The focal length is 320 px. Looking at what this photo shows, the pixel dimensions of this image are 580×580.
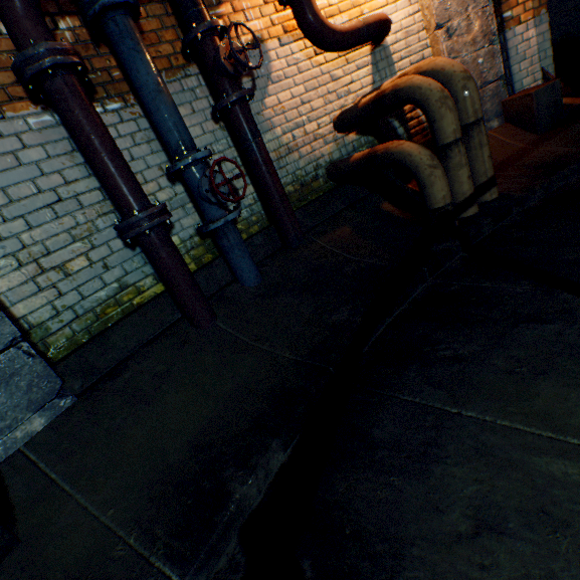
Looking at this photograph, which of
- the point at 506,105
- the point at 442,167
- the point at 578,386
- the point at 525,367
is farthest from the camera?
the point at 506,105

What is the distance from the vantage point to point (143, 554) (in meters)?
1.26

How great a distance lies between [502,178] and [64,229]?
391cm

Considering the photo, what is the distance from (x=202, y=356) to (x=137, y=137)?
5.90 feet

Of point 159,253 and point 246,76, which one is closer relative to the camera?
point 159,253

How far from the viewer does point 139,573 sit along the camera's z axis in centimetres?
120

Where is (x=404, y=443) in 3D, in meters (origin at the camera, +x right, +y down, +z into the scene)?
(0.48, 0.64, 1.37)

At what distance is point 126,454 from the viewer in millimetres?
1724

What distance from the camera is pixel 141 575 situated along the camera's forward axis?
1193mm

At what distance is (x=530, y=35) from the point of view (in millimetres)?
3824

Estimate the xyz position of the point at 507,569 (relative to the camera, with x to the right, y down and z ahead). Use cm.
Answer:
(60, 78, 92)

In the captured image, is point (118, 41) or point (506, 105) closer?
point (118, 41)

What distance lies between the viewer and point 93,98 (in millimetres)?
2301

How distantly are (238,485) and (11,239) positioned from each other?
2.00m

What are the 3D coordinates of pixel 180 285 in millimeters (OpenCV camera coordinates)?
(-809, -32, 2330)

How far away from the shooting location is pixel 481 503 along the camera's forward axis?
3.55 feet

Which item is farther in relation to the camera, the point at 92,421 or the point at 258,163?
the point at 258,163

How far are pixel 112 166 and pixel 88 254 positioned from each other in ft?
2.19

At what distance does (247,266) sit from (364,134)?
7.33 feet

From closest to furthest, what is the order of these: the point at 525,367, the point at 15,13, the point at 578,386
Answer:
1. the point at 578,386
2. the point at 525,367
3. the point at 15,13

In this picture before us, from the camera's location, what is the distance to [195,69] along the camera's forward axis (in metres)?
2.76

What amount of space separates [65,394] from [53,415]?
0.13 metres

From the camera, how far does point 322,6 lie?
10.7 ft
